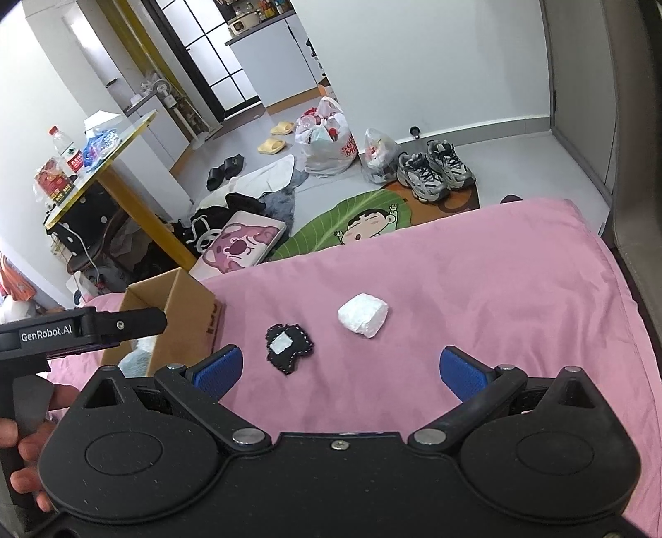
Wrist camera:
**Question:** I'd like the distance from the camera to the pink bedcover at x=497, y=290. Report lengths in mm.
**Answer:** I'd say 287 mm.

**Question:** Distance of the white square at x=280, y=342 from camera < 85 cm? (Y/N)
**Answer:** Y

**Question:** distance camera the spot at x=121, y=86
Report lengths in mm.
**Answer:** Around 1912 mm.

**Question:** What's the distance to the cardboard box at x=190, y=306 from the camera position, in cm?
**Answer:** About 37.6 cm from the camera.

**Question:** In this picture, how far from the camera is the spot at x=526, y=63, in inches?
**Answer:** That's 32.9 in.

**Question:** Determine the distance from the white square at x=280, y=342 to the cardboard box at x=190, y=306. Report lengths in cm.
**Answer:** That's roughly 13.7 cm.

